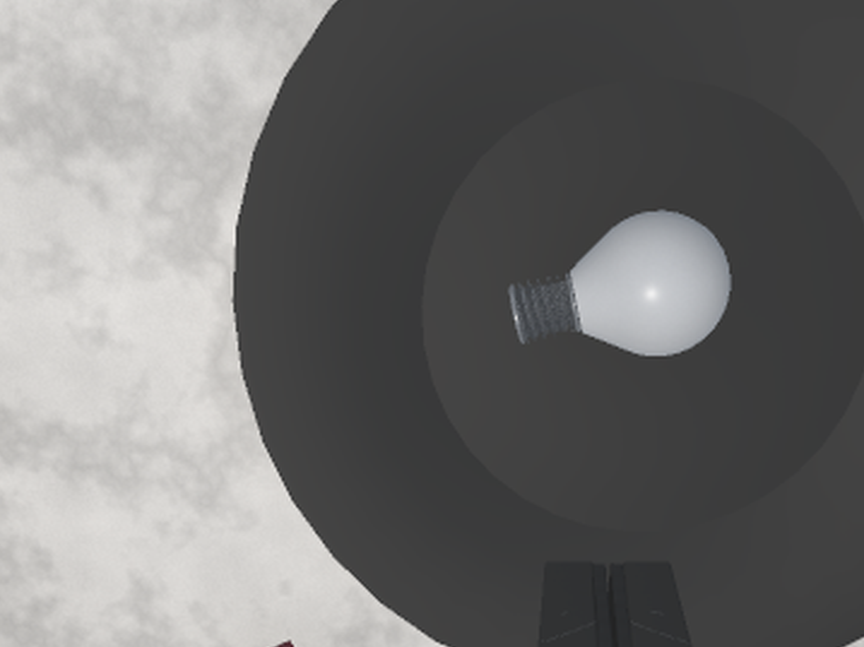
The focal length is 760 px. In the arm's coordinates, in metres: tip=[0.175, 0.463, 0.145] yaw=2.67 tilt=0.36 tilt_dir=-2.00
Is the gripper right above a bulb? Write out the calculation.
Bulb: pixel (636, 287)
Going straight down, the gripper lands at: (581, 421)
Offset right in the picture ≈ 0.012 m
Offset up in the picture ≈ 0.045 m
Picture right, in the arm's axes = (cos(yaw), sin(yaw)) = (cos(2.67), sin(2.67)) = (-0.891, 0.454)
Picture up, in the arm's axes = (-sin(yaw), cos(yaw)) = (-0.454, -0.891)
Move = offset right · picture right + offset up · picture up = 0.012 · (-0.891, 0.454) + 0.045 · (-0.454, -0.891) = (-0.031, -0.035) m
Goal = tip + move = (0.175, 0.463) + (-0.031, -0.035) = (0.144, 0.428) m
Distance to move = √((-0.031)² + (-0.035)²) = 0.047 m
Lined up (within 0.02 m)? 0.047 ≥ 0.02, so no
